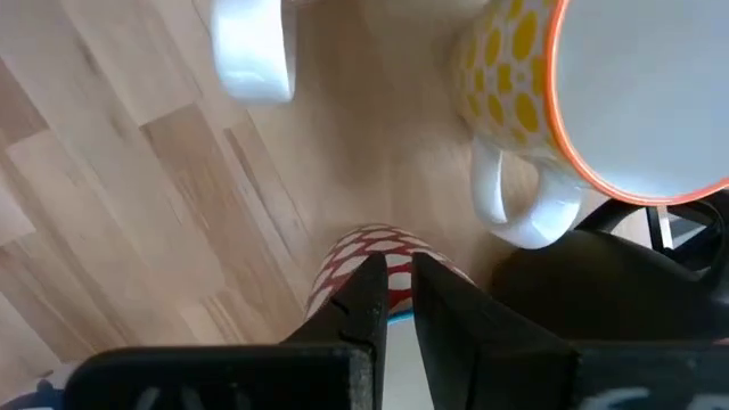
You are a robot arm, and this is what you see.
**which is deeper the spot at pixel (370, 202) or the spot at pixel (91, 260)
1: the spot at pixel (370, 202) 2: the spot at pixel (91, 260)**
2

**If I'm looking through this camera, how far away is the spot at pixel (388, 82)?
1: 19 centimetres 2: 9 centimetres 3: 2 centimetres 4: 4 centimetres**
1

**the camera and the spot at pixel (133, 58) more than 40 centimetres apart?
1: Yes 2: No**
2

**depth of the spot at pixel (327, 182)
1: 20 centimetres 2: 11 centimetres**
1

